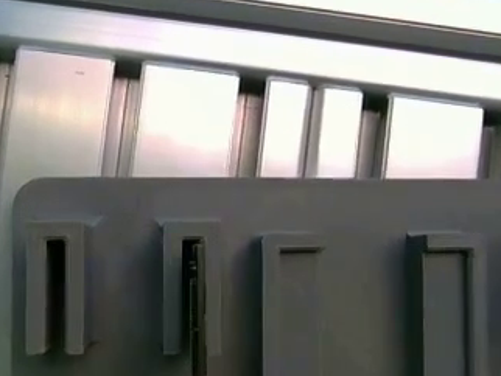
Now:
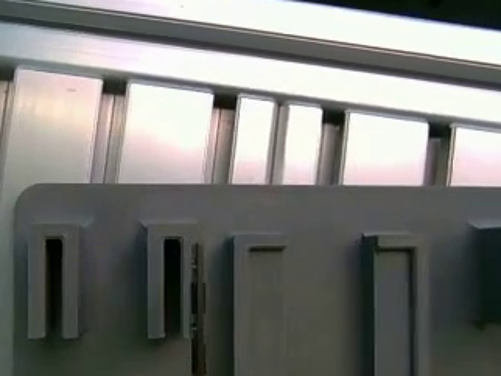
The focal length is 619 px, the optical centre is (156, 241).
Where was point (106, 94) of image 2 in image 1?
[119, 77]
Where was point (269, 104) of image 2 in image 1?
[303, 88]
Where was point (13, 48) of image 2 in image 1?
[15, 27]
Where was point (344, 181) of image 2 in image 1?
[387, 173]
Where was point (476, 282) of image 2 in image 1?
out of view
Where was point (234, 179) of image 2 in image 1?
[262, 172]
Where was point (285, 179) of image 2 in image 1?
[320, 171]
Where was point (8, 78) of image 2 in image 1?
[9, 60]
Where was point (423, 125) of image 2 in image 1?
[478, 110]
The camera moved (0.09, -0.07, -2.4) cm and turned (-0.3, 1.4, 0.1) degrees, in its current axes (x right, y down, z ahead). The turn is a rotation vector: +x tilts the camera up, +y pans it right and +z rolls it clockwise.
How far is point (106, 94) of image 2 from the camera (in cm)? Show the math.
Same point in image 1: (119, 77)
Lens distortion: small
With the camera's turn undone = (119, 77) rotated by (0.3, -1.4, -0.1) degrees = (103, 73)
Shift in y = 73 - 94 = -21 px
Pixels from centre = 73 - 241 = -168 px
Depth = (focal length * move down - pixels from centre * move ahead) / shift = (619 * (-0.07) - (-168) * (-2.4)) / (-21) = (-43.33 - 403.2) / (-21) = -446.53 / (-21) = 21.3 cm
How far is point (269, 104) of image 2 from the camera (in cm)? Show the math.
Same point in image 1: (303, 88)
Lens distortion: small
With the camera's turn undone = (303, 88) rotated by (0.3, -1.4, -0.1) degrees = (287, 85)
Shift in y = 85 - 104 = -19 px
Pixels from centre = 85 - 241 = -156 px
Depth = (focal length * move down - pixels from centre * move ahead) / shift = (619 * (-0.07) - (-156) * (-2.4)) / (-19) = (-43.33 - 374.4) / (-19) = -417.73 / (-19) = 22.0 cm
